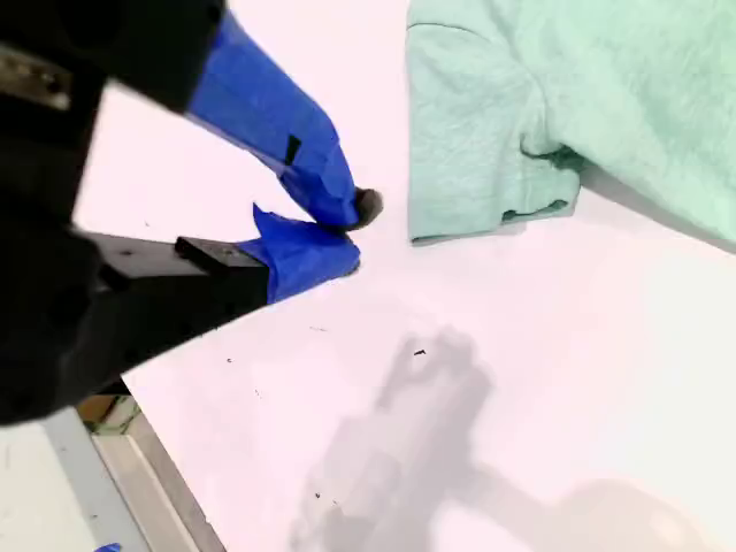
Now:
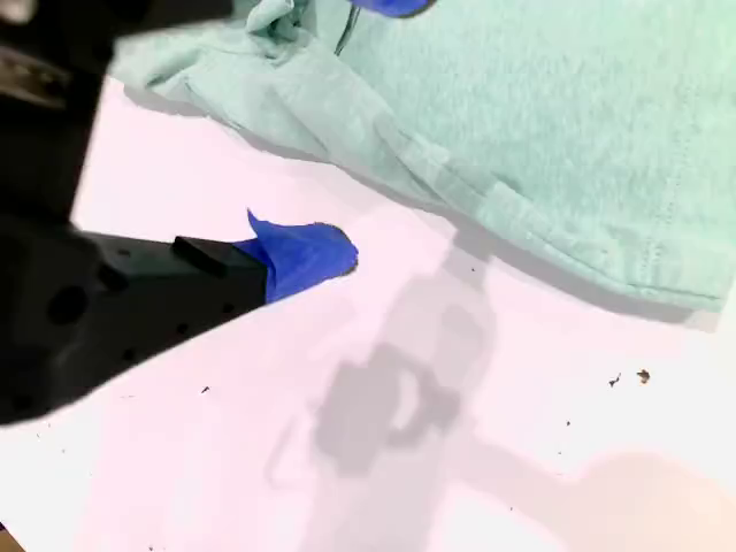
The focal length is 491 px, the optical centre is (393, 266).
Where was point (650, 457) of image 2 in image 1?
out of view
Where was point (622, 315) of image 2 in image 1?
out of view
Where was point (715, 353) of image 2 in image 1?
out of view
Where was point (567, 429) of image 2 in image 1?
out of view
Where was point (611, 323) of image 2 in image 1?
out of view
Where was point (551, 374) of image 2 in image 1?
out of view
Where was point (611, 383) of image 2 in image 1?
out of view
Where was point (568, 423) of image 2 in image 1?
out of view
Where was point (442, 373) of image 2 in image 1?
out of view
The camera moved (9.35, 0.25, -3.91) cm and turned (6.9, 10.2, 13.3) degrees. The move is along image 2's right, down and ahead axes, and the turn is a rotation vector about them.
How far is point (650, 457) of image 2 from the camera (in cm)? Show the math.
In image 1: out of view, so can't triangulate
Estimated depth ≈ 14.4 cm
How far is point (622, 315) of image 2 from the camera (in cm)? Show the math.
In image 1: out of view, so can't triangulate
Estimated depth ≈ 15.6 cm
